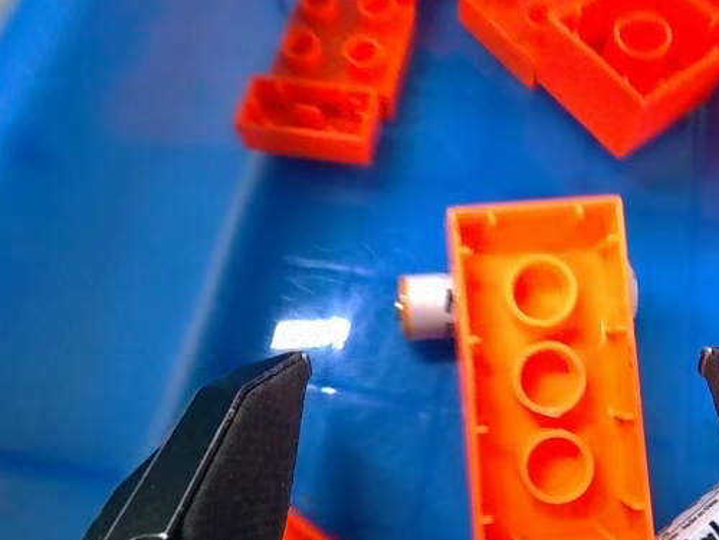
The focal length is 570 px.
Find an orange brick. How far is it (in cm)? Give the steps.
Location: (538, 267)
Endpoints: (461, 387), (638, 371)
Size in the image = √((638 − 461)² + (387 − 371)²) = 178 px
Actual size ≈ 3.1 cm
Depth = focal length × actual size ÷ size in the image = 570 × 3.1 ÷ 178 = 9.9 cm
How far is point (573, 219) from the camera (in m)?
0.10
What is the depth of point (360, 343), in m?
0.13
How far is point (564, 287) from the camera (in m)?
0.11
